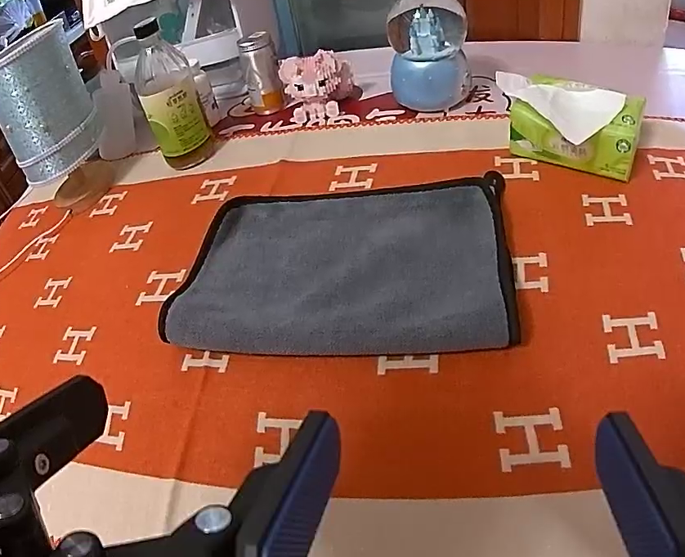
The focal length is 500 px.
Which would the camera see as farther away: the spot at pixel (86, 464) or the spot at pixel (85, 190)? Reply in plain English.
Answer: The spot at pixel (85, 190) is further away.
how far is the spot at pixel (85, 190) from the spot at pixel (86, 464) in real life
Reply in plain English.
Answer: Approximately 15.8in.
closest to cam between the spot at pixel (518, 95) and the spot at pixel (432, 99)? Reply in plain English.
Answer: It looks like the spot at pixel (518, 95) is nearer.
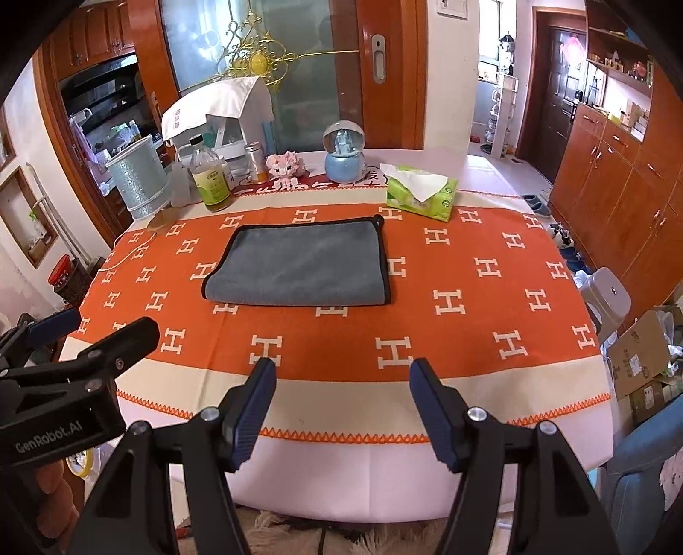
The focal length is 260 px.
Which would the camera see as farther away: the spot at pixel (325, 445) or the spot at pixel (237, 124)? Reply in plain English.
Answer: The spot at pixel (237, 124) is further away.
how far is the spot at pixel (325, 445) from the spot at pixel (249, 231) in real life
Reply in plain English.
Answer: Approximately 16.2in.
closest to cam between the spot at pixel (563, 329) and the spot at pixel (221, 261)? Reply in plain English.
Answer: It looks like the spot at pixel (563, 329) is nearer.
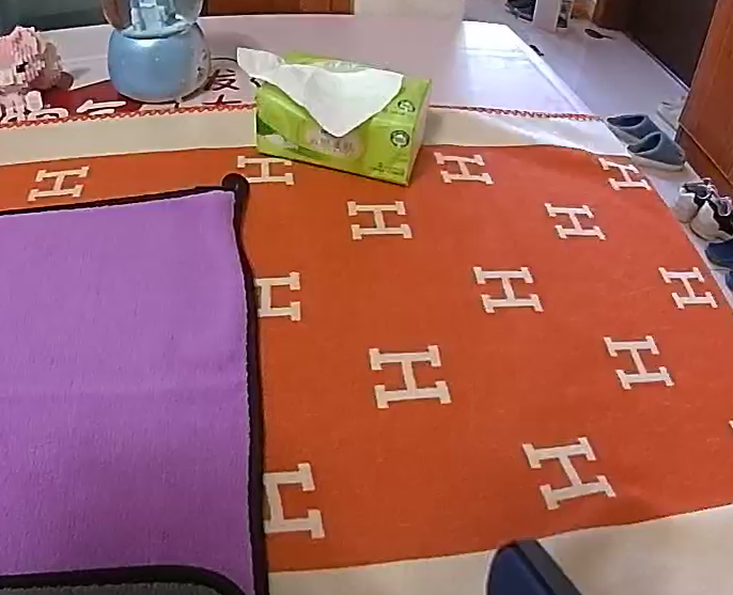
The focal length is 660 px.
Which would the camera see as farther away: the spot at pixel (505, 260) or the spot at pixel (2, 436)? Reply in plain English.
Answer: The spot at pixel (505, 260) is further away.
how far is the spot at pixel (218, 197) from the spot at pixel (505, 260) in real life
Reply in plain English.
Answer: Approximately 8.8in.
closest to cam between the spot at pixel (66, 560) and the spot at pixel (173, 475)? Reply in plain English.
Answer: It looks like the spot at pixel (66, 560) is nearer.
